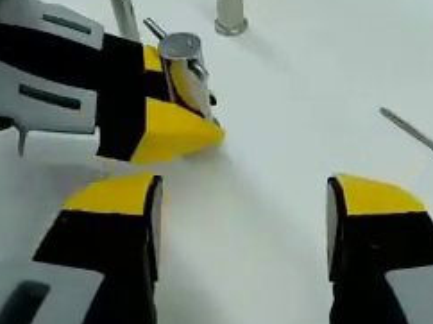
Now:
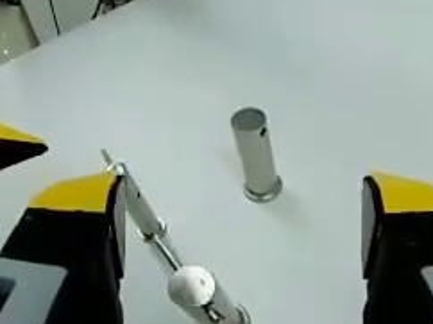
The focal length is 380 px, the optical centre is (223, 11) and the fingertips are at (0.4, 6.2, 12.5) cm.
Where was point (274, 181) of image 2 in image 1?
[242, 21]
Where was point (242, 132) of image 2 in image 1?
out of view
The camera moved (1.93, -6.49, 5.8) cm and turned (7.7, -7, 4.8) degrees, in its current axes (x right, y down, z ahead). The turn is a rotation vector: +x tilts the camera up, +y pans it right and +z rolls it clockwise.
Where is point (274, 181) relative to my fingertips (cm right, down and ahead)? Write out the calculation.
Same point in image 1: (242, 21)
Lens distortion: too large to triangulate
Depth by eye ≈ 21.6 cm
Right of the camera ≈ 3.1 cm
Down from the camera ≈ 10.5 cm
From the fingertips = (right, down, depth) - fingertips = (3.1, 10.5, 21.6) - (0.4, 6.2, 12.5) = (2.7, 4.3, 9.1) cm
Would closing now pinch that exact spot? no
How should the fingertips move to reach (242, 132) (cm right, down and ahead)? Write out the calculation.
Same point in image 1: out of view, so can't triangulate
Depth by eye ≈ 19.4 cm
Right of the camera ≈ 1.0 cm
Down from the camera ≈ 6.4 cm
From the fingertips = (right, down, depth) - fingertips = (1.0, 6.4, 19.4) - (0.4, 6.2, 12.5) = (0.6, 0.2, 6.9) cm
Would closing now pinch that exact spot? no
